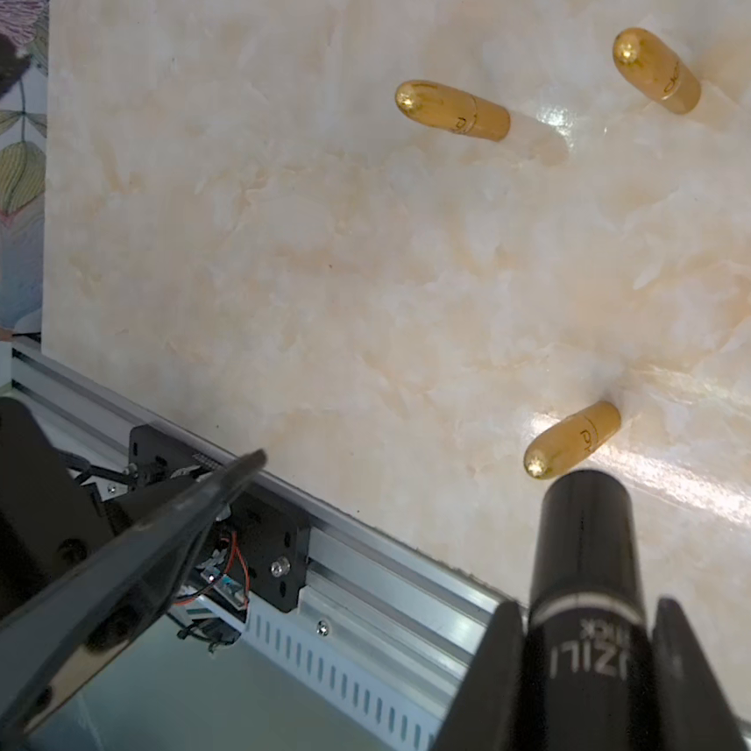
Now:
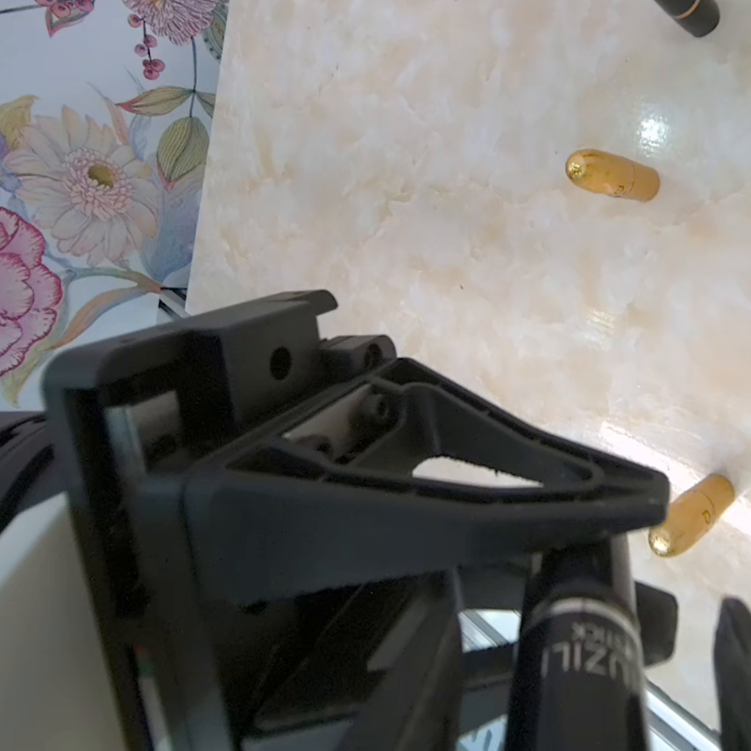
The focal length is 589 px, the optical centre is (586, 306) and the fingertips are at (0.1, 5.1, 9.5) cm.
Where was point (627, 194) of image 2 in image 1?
[474, 131]
